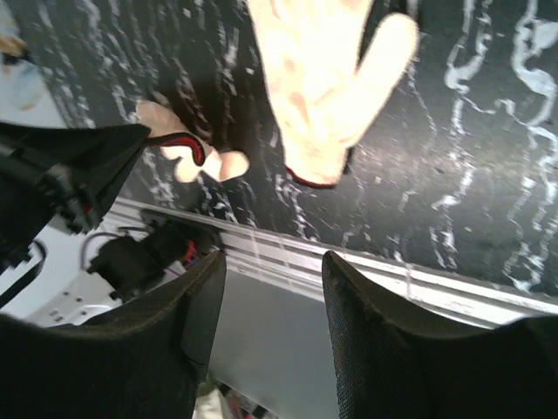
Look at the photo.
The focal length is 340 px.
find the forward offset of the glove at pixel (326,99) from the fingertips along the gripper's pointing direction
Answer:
Still 18.9 centimeters.
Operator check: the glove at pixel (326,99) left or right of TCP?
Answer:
Pretty sure it's right.
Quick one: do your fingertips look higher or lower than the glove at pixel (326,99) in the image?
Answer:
In the image, the fingertips appear lower than the glove at pixel (326,99).
